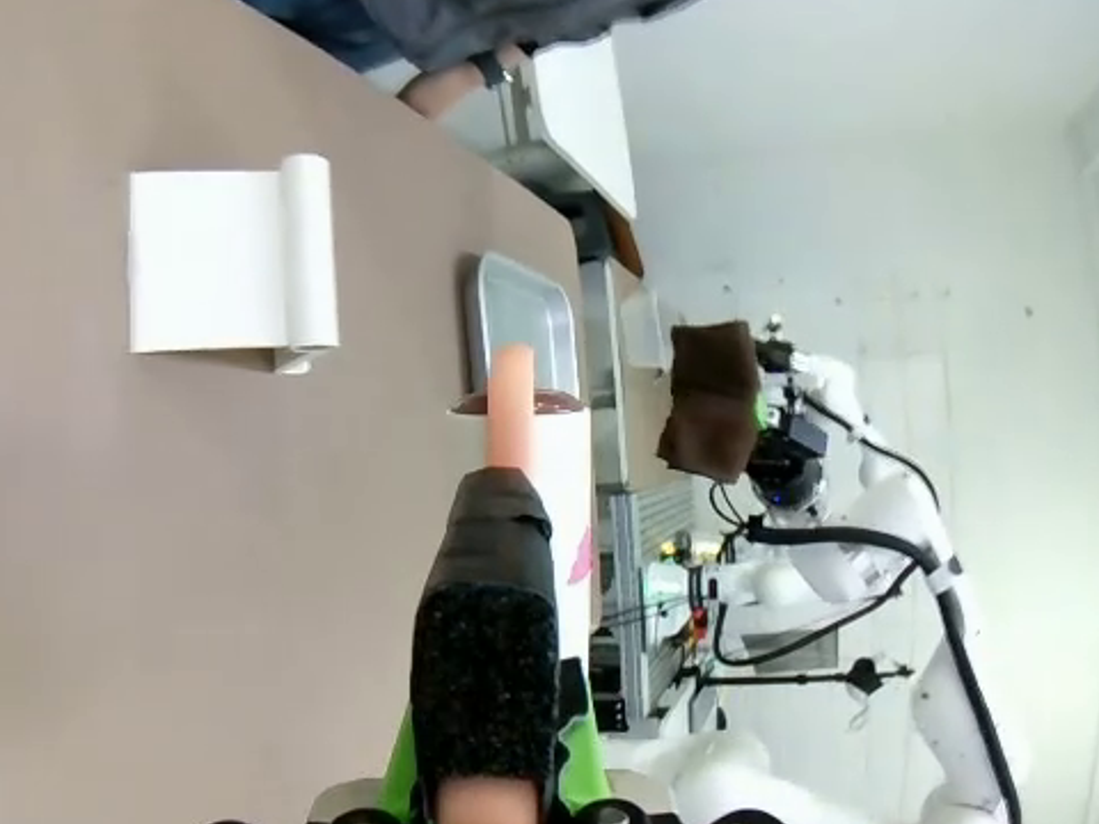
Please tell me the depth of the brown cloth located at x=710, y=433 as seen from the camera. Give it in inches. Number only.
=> 28.9
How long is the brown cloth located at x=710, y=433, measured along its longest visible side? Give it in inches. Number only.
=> 5.6
